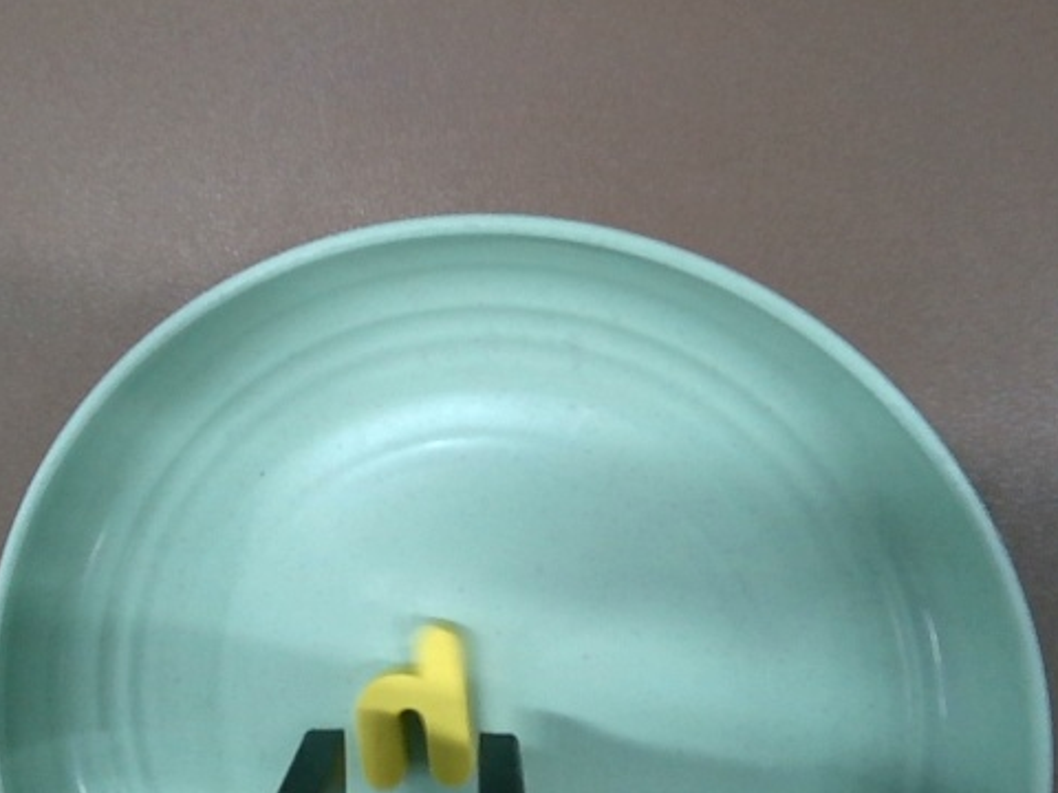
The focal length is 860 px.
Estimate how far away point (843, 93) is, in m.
0.163
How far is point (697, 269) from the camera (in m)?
0.143
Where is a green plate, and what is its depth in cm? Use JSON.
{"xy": [721, 569], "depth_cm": 17.1}
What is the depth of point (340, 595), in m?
0.183
